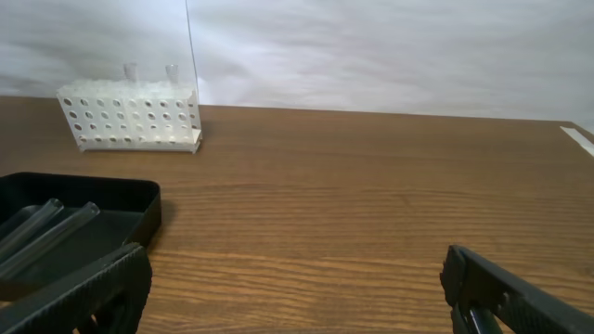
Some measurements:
**how much further does the gripper need to advance to be level with the shallow black plastic tray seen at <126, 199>**
20.7 centimeters.

**How far do the fingertips need to slide left or right to match up with the shallow black plastic tray?**
Left 19.4 centimeters.

**Does the test tube seen at <44, 244> lie left or right of the jaws?**
Left.

**would 10 centimeters of forward travel leave the gripper short of the test tube seen at <44, 244>
True or false?**
True.

